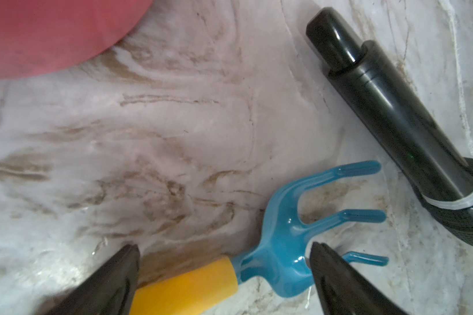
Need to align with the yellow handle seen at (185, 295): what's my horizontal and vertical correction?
2.1 centimeters to the left; 2.0 centimeters down.

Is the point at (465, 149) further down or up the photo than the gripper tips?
Up.

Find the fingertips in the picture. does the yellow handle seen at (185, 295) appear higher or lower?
Lower.

